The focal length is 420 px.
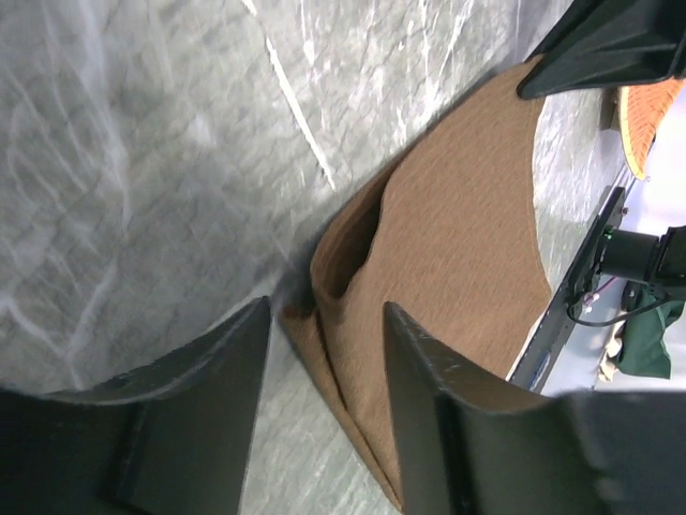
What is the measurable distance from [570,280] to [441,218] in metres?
0.357

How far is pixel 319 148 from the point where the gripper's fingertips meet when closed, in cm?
6.6

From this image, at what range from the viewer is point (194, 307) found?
14.5cm

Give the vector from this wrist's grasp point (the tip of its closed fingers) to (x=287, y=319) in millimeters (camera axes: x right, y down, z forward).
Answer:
(-17, 7, 26)

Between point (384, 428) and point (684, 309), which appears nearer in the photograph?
point (384, 428)

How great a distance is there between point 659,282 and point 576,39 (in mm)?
394

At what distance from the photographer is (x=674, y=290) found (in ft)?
1.582

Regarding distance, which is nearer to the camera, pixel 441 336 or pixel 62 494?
pixel 62 494

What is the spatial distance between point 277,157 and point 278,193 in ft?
0.044

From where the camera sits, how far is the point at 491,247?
0.303m

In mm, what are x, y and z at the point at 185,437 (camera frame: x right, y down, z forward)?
(-27, 31, 73)

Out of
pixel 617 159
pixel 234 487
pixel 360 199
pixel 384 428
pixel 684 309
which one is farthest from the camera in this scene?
pixel 684 309

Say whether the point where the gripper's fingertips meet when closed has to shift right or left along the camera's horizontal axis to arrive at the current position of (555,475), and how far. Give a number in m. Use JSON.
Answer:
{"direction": "right", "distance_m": 0.024}

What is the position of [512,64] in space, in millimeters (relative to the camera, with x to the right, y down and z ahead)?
(113, -128, 274)

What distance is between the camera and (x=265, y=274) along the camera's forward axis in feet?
0.539

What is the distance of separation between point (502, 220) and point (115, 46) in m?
0.266

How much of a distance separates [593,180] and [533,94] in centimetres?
29.1

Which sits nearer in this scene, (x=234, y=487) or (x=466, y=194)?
(x=234, y=487)

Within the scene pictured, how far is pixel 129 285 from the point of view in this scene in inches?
4.99

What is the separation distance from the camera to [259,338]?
0.434 ft

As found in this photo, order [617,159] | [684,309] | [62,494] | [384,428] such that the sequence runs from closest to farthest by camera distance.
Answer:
1. [62,494]
2. [384,428]
3. [617,159]
4. [684,309]

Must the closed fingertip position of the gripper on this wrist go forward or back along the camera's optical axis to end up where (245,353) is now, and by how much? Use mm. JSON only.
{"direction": "back", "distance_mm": 35}

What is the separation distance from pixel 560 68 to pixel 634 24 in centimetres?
3.8

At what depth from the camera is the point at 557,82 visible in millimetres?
253

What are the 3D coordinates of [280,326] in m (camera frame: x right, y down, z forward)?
(-0.026, 0.028, 0.177)

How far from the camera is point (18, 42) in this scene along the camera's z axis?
9.5 cm

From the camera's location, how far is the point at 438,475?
0.066 meters
